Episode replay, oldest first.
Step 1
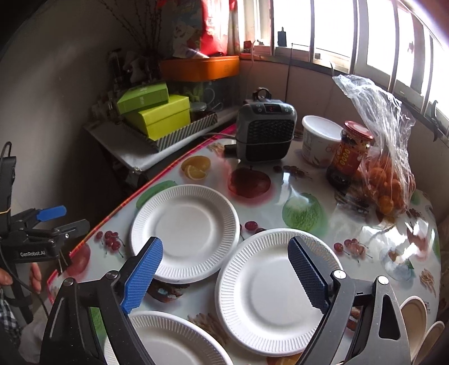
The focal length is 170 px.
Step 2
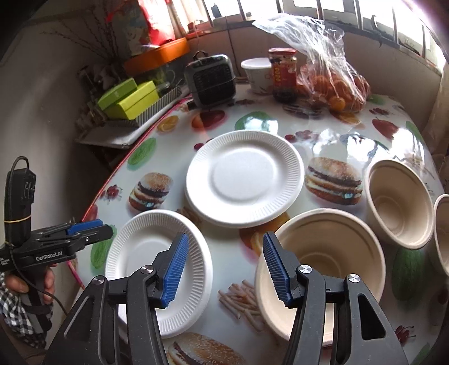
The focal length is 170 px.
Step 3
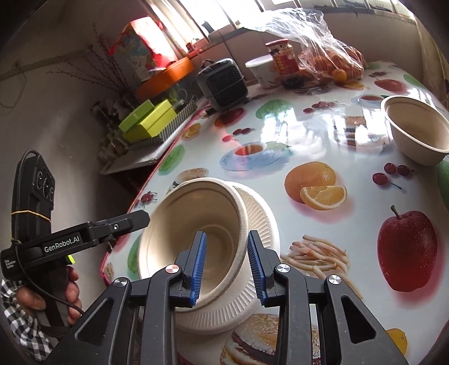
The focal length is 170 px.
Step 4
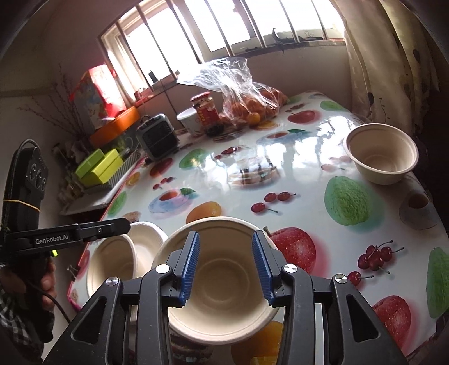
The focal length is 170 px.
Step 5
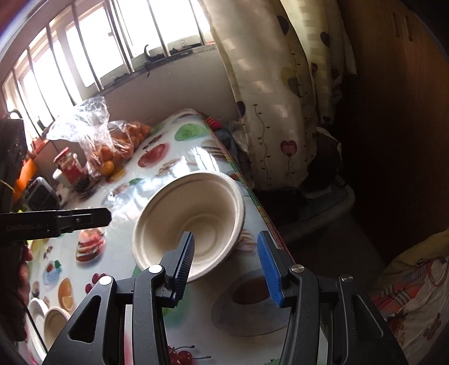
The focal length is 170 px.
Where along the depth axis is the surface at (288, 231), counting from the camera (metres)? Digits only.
0.522
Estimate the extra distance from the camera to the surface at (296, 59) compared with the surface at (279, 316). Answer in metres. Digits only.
0.154
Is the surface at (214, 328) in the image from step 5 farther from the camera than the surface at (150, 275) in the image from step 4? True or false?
true
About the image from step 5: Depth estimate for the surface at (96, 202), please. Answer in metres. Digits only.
0.328
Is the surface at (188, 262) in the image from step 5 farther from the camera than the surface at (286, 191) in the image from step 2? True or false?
false
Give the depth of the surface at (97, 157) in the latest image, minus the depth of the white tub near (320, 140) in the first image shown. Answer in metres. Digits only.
0.055
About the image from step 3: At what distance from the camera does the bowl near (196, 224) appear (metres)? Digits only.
0.187
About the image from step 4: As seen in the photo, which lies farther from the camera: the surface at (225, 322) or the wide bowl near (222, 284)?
wide bowl near (222, 284)
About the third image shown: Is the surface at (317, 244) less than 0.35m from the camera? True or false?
true
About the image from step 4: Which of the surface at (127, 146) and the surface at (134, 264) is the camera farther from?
surface at (127, 146)
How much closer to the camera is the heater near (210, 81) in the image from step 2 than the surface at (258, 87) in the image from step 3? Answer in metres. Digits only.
0.119
